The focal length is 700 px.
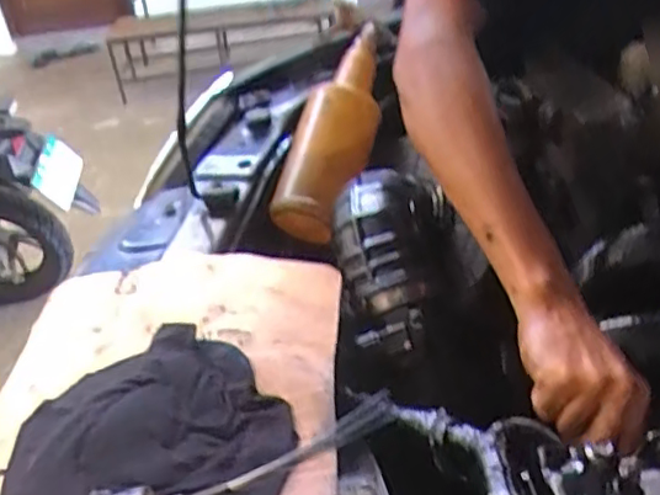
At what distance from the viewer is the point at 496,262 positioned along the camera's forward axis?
23.16 inches

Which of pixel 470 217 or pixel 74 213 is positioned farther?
pixel 74 213

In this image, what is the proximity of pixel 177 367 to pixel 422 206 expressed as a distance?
321mm

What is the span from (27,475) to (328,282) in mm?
282

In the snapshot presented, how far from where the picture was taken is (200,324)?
0.560m

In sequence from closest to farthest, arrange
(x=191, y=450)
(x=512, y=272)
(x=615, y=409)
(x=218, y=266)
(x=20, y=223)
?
(x=191, y=450) < (x=615, y=409) < (x=512, y=272) < (x=218, y=266) < (x=20, y=223)

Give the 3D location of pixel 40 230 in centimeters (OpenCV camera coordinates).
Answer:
(-88.5, -5.1, 214.1)

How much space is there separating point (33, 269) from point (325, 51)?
1611 mm

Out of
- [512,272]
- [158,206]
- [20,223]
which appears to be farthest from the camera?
[20,223]

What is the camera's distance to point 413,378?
0.593m

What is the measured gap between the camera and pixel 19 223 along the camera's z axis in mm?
2134

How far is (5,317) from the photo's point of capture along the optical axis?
2.183 m

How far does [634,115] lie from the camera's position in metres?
0.693

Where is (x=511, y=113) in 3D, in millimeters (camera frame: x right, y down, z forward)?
(229, -168, 883)

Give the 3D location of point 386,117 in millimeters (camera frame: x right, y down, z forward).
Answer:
(69, -159, 861)

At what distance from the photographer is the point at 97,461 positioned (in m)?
0.463

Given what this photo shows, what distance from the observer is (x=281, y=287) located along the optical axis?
0.624 metres

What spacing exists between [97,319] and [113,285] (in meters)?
0.052

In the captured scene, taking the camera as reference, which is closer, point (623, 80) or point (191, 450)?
point (191, 450)

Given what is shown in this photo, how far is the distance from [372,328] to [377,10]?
0.562m

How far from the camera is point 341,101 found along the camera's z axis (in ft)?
2.710

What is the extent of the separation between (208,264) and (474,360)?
26.0cm

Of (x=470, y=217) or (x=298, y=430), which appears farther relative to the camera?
(x=470, y=217)
